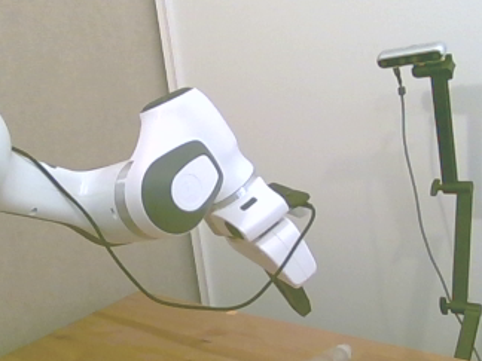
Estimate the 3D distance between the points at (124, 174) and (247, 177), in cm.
14.7
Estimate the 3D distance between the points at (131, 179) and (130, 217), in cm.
4.1
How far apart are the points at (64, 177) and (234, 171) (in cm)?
19.0
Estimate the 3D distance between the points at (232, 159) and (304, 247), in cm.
12.9
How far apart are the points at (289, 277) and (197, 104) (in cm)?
21.8
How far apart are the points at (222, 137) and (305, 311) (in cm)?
27.5
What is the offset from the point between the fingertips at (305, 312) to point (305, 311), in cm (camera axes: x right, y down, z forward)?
-0.1, -0.4, -1.1
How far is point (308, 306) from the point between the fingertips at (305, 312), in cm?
1.5
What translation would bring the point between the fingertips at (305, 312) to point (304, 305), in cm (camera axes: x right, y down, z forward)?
-0.4, -1.2, -1.6
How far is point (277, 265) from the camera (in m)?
0.66
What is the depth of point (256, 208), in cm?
66.7
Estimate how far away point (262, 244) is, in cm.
65.9
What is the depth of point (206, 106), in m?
0.66
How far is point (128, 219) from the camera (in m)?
0.62
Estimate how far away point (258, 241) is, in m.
0.66
